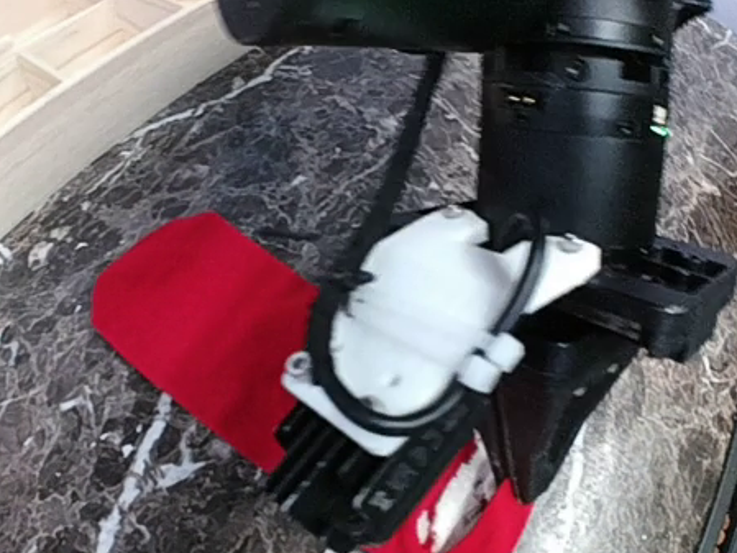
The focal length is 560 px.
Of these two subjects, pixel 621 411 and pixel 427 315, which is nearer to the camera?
pixel 427 315

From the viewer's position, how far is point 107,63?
0.25 meters

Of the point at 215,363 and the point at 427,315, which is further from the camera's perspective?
the point at 215,363

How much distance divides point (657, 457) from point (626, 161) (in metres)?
0.16

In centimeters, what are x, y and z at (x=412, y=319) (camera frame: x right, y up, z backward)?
(1.0, -0.9, -12.4)

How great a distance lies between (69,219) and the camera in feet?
0.84

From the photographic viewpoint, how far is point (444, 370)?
0.12 m

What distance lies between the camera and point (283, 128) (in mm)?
306

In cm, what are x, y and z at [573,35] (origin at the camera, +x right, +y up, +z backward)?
(4.7, 5.6, -11.7)

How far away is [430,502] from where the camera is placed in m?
0.20

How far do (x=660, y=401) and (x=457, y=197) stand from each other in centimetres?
14.6

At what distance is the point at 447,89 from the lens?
34.3 cm

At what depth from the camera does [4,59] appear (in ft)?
0.86

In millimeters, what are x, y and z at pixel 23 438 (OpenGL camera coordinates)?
(-142, -66, -196)

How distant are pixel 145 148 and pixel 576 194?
23.9cm

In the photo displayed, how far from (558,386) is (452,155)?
19.5 cm

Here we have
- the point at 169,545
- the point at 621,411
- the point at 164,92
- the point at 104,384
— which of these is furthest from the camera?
the point at 164,92

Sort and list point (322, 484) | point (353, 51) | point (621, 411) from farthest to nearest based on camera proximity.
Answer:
point (353, 51) > point (621, 411) > point (322, 484)

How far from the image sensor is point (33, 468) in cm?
19.0

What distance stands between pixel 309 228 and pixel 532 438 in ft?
0.50

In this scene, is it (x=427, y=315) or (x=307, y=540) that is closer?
(x=427, y=315)

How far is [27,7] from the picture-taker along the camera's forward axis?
31.8cm

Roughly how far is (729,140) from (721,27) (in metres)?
0.23
